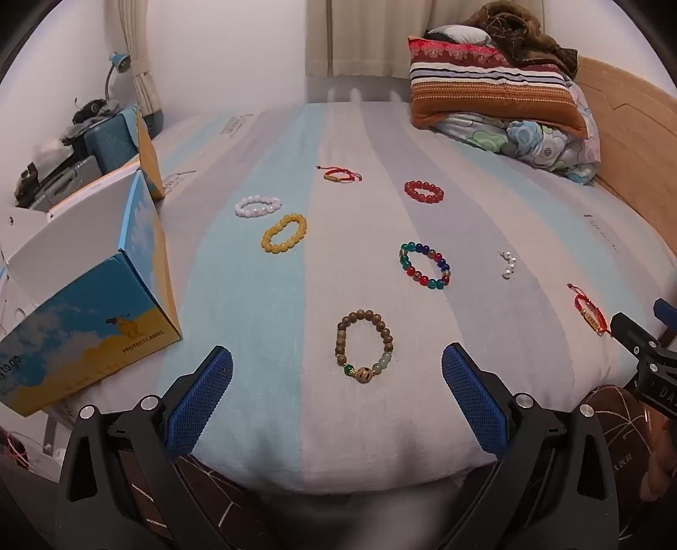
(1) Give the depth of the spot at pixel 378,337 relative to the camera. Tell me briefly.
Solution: Somewhere near 22.5 centimeters.
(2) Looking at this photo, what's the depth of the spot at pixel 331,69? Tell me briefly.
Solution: That's 86.9 centimeters.
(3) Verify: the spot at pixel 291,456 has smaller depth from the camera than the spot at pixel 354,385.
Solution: yes
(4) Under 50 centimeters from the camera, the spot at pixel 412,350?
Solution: yes
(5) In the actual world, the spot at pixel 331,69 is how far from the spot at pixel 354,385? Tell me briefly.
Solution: Just about 120.6 centimeters.
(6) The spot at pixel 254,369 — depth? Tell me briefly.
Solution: 20.6 centimeters or so.
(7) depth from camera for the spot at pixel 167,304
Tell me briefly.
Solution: I'd say 22.0 centimeters.
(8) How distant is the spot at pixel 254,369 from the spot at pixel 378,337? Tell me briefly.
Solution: Best guess: 11.3 centimeters.
